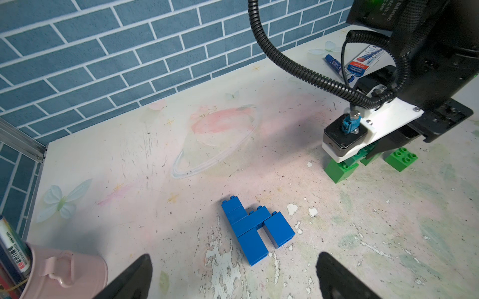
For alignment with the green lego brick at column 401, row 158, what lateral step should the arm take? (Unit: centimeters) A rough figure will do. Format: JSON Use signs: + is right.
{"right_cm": 31}
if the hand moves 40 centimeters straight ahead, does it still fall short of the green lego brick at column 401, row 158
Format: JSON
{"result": false}
